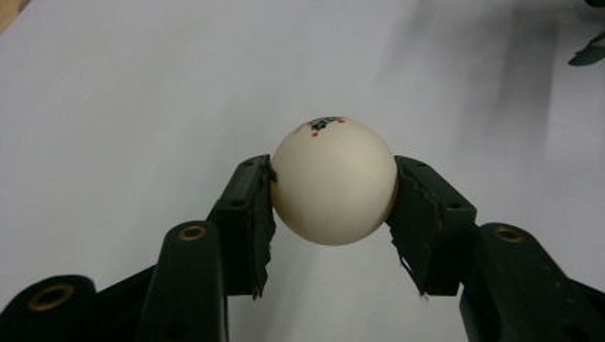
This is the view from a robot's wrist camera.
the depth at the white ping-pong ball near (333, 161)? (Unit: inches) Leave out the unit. 3
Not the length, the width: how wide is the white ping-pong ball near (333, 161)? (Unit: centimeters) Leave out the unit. 3
